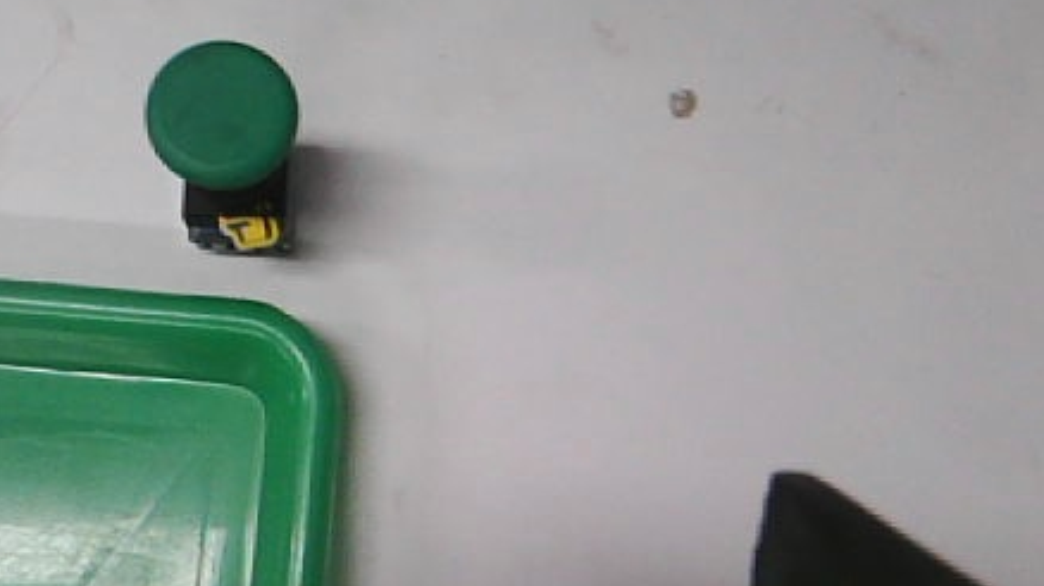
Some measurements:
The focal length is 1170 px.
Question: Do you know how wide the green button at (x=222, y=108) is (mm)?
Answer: 37

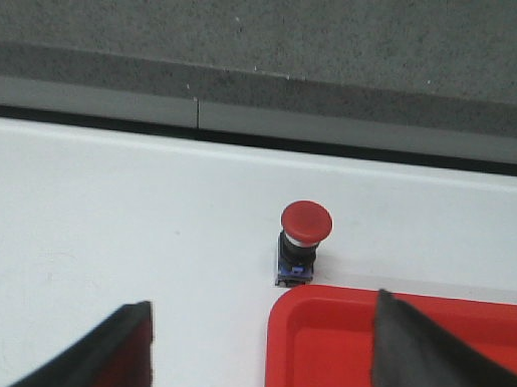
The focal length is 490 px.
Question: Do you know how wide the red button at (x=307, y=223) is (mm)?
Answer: 37

